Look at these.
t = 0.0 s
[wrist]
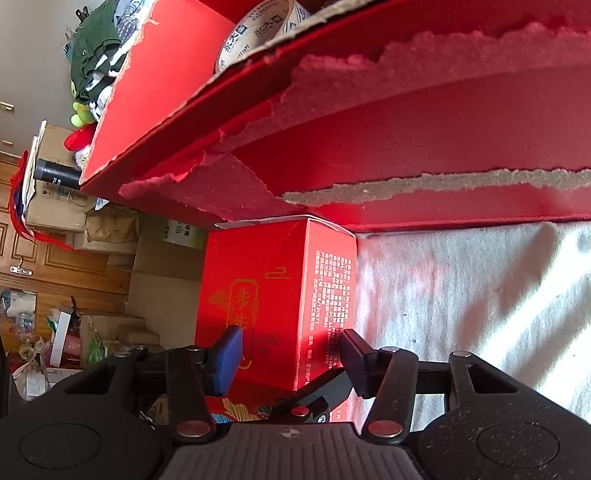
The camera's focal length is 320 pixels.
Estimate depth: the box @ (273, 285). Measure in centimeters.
In camera coordinates, the box @ (273, 285) has a depth of 15.7 cm.

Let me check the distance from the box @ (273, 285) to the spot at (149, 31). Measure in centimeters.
Going straight from the box @ (273, 285) to the spot at (149, 31) covers 20.3 cm.

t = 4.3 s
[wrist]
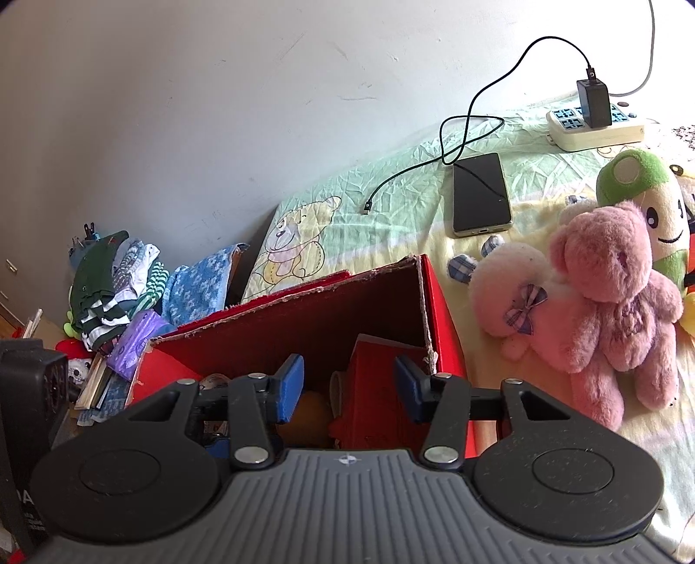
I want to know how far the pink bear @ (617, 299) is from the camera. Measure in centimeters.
The pink bear @ (617, 299) appears at a camera distance of 14.1 cm.

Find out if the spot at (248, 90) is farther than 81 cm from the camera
No

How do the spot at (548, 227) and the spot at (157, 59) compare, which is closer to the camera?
Of the spot at (157, 59) and the spot at (548, 227), the one nearer the lens is the spot at (548, 227).

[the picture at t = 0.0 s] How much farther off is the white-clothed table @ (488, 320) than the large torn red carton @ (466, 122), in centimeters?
The front-to-back separation from the large torn red carton @ (466, 122) back to the white-clothed table @ (488, 320) is 6.0 cm.

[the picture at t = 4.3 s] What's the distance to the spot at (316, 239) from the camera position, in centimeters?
The distance from the camera to the spot at (316, 239) comes out to 50.6 cm.

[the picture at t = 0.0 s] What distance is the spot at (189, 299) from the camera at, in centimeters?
The spot at (189, 299) appears at a camera distance of 165.9 cm.

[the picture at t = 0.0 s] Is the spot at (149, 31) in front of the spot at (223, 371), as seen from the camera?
No

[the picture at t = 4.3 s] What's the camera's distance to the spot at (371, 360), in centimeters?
From where the picture was taken, the spot at (371, 360) is about 22.3 cm away.

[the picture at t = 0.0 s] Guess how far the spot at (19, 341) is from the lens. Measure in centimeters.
The distance between the lens and the spot at (19, 341) is 162.7 cm.

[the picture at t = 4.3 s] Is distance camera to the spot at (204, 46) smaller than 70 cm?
Yes

